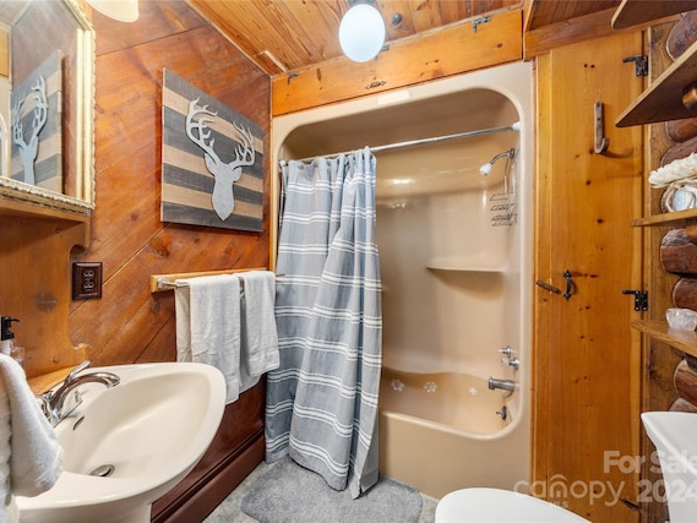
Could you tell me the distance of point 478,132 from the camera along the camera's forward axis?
1320 mm

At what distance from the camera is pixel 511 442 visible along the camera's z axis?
1.23 m

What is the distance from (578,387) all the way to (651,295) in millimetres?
434

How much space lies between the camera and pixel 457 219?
1.96 meters

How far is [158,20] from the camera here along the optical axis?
107 centimetres

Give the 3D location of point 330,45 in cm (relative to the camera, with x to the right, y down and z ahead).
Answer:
(-11, -116, 147)

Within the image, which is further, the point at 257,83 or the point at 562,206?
the point at 257,83

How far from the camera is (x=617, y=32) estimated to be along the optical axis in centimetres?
113

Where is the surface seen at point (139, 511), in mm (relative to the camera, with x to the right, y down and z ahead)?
(-520, 616, 657)

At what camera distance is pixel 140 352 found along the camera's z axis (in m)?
1.00

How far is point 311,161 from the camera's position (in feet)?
5.40

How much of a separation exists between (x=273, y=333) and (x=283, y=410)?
55 centimetres

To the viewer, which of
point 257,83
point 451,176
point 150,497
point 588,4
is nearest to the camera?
point 150,497

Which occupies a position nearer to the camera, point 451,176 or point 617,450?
point 617,450

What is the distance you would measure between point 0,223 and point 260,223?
980 mm

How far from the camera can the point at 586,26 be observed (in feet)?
3.79

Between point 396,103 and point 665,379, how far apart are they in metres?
1.60

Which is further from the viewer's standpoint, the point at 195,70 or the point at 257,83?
the point at 257,83

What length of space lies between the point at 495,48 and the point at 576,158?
62 centimetres

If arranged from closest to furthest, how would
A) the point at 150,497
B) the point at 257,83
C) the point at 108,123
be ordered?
the point at 150,497 → the point at 108,123 → the point at 257,83

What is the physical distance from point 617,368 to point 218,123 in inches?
78.5

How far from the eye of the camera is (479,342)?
186 centimetres

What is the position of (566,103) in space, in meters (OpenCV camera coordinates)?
(0.90, -0.66, 1.18)
